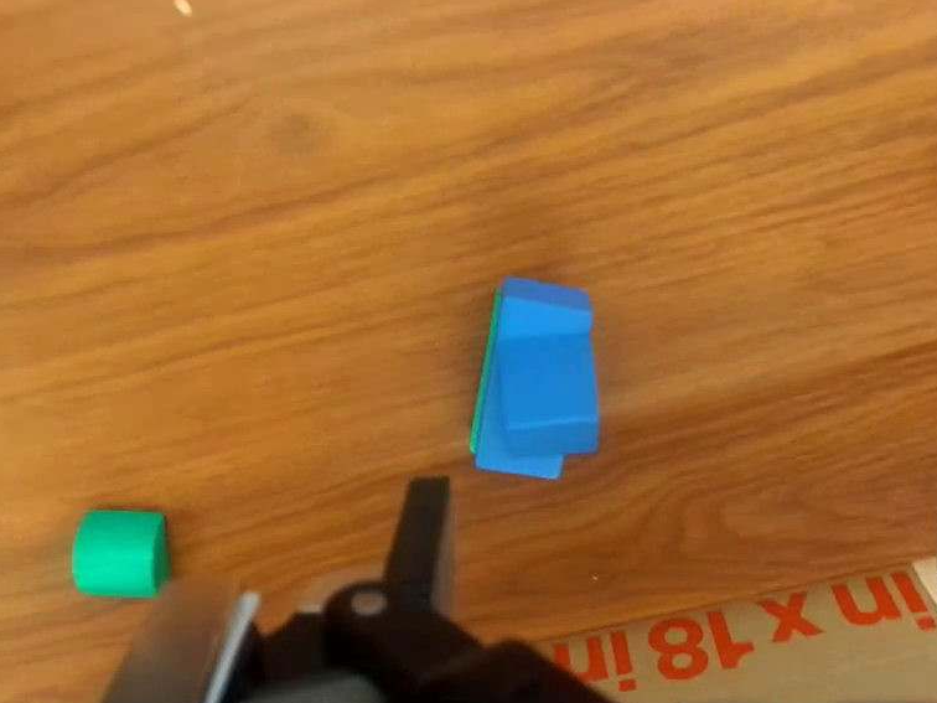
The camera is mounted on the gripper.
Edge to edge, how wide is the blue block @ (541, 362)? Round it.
3 centimeters
